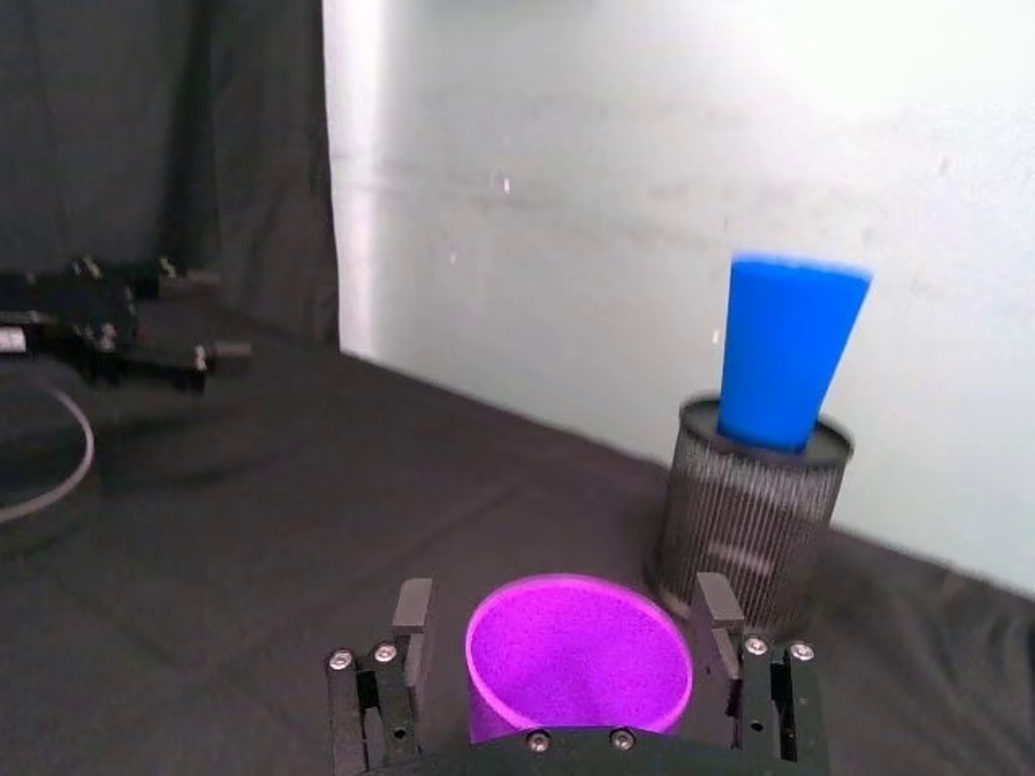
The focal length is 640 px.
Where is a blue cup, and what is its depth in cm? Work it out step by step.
Location: (793, 314)
Endpoints: (726, 343), (837, 363)
Size in the image = √((837 − 726)² + (363 − 343)²) = 113 px
True size ≈ 4.9 cm
Distance = focal length × true size ÷ size in the image = 640 × 4.9 ÷ 113 = 27.8 cm
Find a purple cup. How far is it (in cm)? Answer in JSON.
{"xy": [570, 650], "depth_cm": 21.4}
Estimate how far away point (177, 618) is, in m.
0.280
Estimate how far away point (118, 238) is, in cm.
73.7
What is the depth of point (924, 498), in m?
0.660
